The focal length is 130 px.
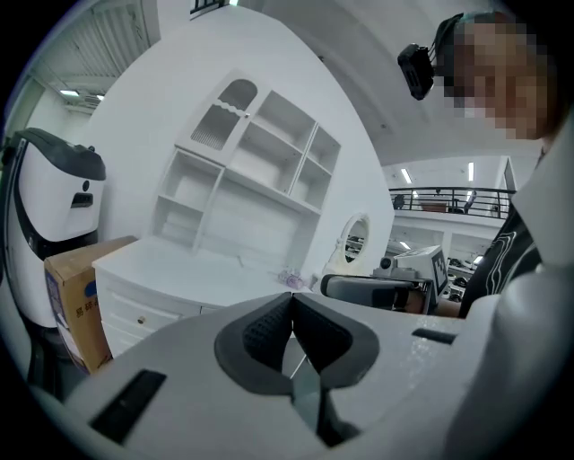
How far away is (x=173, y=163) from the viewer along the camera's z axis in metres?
0.527

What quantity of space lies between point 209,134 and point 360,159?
160.9 cm

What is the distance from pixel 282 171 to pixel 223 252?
760 mm

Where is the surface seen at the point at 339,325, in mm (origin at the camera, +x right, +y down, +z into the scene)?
(25, 49, 57)

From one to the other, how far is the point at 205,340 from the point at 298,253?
103.0 centimetres

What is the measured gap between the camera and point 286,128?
982mm

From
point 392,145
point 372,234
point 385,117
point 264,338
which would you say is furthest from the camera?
point 392,145

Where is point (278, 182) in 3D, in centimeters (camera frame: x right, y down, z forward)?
(-8.0, -35.1, 101.4)

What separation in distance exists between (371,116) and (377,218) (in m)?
4.037

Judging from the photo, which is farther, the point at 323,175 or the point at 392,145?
the point at 392,145

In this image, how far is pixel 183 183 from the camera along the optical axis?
732mm

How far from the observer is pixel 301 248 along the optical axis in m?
1.042

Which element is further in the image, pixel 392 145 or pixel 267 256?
pixel 392 145

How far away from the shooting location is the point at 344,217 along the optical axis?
1.432 m

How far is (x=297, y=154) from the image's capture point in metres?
0.860

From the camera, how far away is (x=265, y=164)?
3.173 ft

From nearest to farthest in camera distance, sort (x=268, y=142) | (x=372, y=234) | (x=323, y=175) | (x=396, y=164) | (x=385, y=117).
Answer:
(x=268, y=142)
(x=323, y=175)
(x=372, y=234)
(x=385, y=117)
(x=396, y=164)

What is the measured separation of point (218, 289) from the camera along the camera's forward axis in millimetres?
447

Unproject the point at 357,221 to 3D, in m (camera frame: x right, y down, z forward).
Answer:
(0.864, -0.086, 1.602)

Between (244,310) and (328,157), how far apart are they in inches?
49.58

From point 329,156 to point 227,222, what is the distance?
3.239ft

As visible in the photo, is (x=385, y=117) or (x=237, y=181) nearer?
(x=237, y=181)

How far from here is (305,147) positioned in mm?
840
